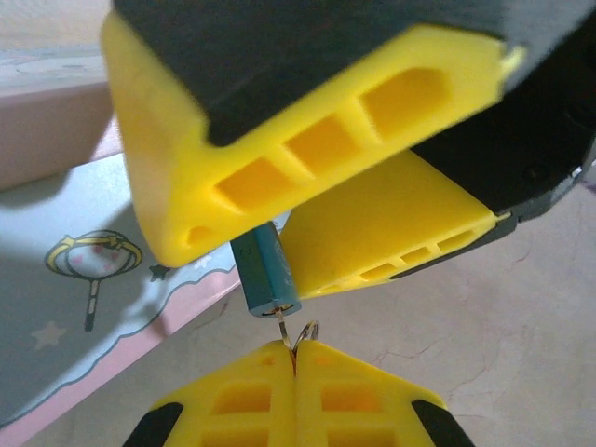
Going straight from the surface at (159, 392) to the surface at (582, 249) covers 37.5 cm.
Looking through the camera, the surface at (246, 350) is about 17.1 cm away.
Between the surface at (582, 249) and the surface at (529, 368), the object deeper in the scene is the surface at (582, 249).
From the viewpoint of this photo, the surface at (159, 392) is 14.8 cm away.
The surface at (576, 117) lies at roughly 7.9 cm from the camera.
